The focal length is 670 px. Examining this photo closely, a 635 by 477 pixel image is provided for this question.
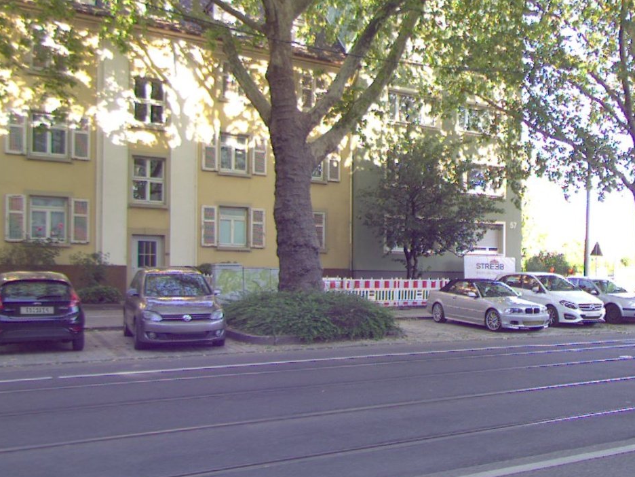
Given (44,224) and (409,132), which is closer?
(44,224)

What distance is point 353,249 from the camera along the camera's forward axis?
98.8 ft

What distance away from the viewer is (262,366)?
1022 centimetres

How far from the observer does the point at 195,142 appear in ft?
91.3

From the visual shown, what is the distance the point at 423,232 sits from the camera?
2753cm

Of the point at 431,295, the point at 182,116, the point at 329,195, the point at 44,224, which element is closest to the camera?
the point at 431,295

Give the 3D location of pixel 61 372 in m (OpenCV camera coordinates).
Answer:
(-3.64, 1.86, 10.22)

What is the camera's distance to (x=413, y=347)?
12.5 m

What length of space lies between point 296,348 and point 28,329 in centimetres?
483

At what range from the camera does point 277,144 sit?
1672 cm

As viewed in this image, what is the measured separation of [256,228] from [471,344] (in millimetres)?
16679

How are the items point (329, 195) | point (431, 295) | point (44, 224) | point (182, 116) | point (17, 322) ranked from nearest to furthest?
point (17, 322), point (431, 295), point (44, 224), point (182, 116), point (329, 195)

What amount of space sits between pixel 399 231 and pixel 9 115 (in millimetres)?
14329

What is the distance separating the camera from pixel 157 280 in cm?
1557

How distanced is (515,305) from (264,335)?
693cm

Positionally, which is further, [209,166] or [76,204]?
[209,166]

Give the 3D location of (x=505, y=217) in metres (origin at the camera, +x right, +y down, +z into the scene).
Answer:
(9.77, -1.10, 33.76)

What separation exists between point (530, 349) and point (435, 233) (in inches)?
701

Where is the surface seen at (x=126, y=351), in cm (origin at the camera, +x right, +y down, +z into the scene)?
(-357, 207, 1329)

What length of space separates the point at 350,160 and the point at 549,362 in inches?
828

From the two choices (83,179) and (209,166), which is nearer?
(83,179)

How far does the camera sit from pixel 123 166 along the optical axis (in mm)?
26559

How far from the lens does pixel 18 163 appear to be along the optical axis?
25.3 m
